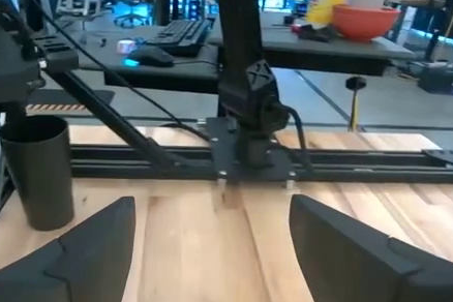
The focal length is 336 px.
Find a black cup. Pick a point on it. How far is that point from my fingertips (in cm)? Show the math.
Where the fingertips would meet: at (215, 208), depth ≈ 10.9 cm
Black cup: at (41, 171), depth ≈ 37.1 cm
Ahead = object depth - fingertip depth = 37.1 - 10.9 = 26.2 cm
Right of the fingertips ≈ -16.8 cm
Down from the fingertips ≈ 0.3 cm
Straight-line distance = √(ahead² + right² + down²) = √(26.2² + (-16.8)² + 0.3²) = 31.1 cm
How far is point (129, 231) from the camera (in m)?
0.095
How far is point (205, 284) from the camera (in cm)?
35.8
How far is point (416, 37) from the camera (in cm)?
437.2
